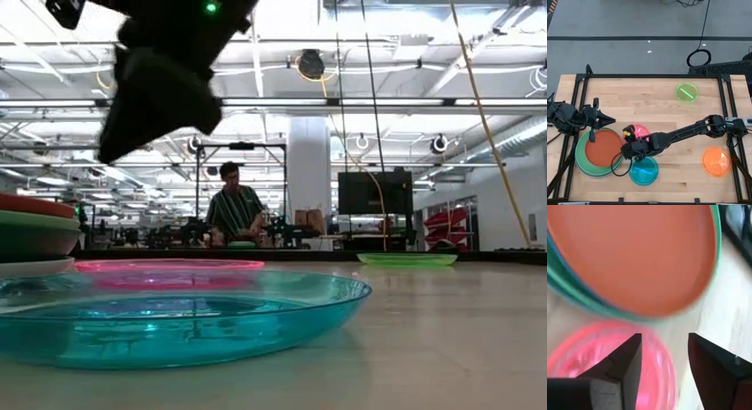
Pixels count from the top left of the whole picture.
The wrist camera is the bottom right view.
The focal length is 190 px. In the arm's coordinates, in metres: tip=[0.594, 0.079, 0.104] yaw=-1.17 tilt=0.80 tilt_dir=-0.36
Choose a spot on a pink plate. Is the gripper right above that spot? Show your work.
Pink plate: at (589, 354)
Where the gripper would land: (604, 341)
Error right in the image ≈ -0.013 m
Error up in the image ≈ -0.013 m
Image right, in the arm's axes = (cos(yaw), sin(yaw)) = (cos(-1.17), sin(-1.17)) = (0.390, -0.921)
Image up, in the arm's axes = (-sin(yaw), cos(yaw)) = (0.921, 0.390)
Move = error right * image right + error up * image up = -0.013 * (0.390, -0.921) + (-0.013) * (0.921, 0.390) = (-0.017, 0.007) m
Target = tip + move = (0.594, 0.079) + (-0.017, 0.007) = (0.577, 0.086) m
Distance to move = sqrt((-0.017)^2 + 0.007^2) = 0.018 m
Lined up (within 0.02 m)? 0.018 < 0.02, so yes
